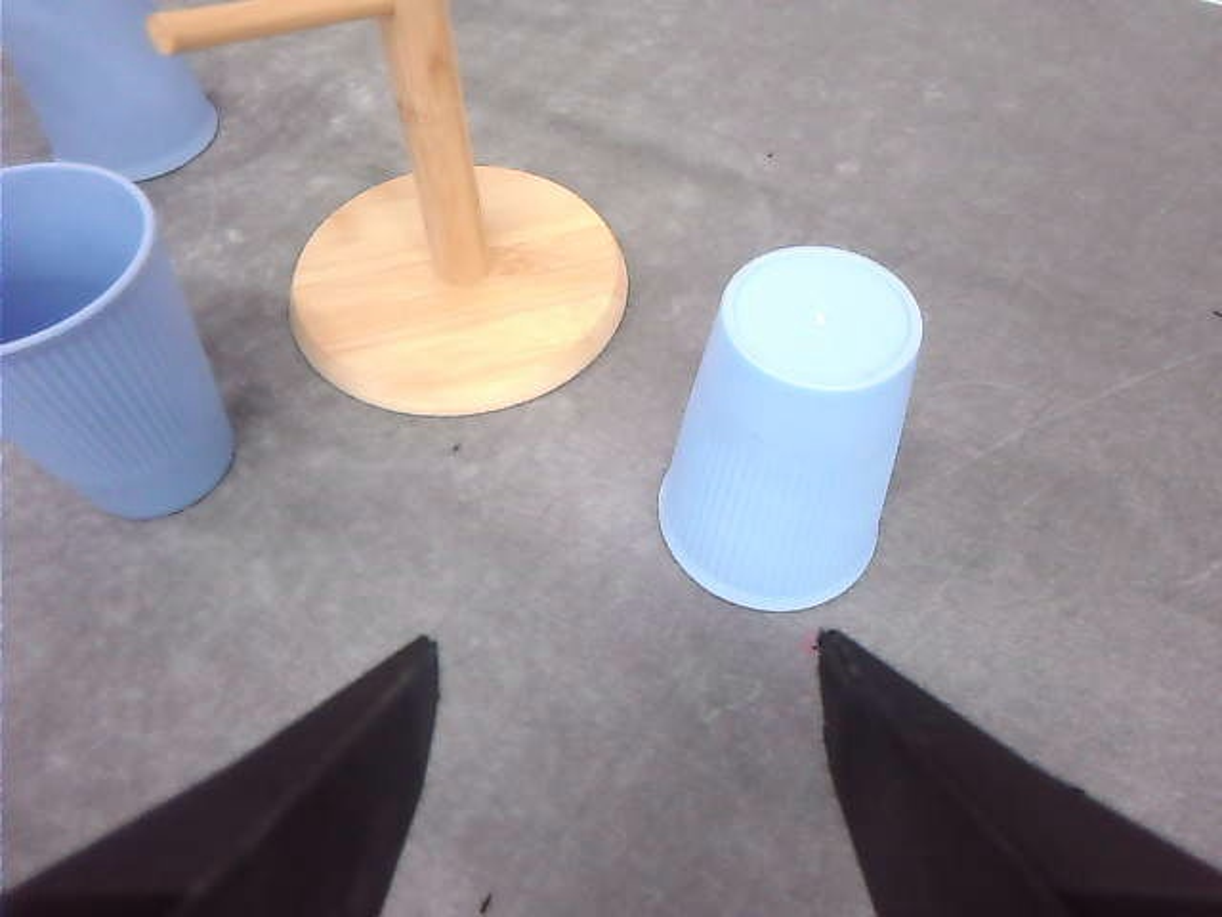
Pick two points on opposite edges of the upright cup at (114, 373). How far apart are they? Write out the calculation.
True size ~ 12.4 cm
Opposite edges: (100, 168), (125, 517)
Size in pixels = sqrt((125 - 100)**2 + (517 - 168)**2) = 350 px
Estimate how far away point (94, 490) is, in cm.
30.5
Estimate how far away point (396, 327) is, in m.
0.366
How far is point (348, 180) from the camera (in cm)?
44.4
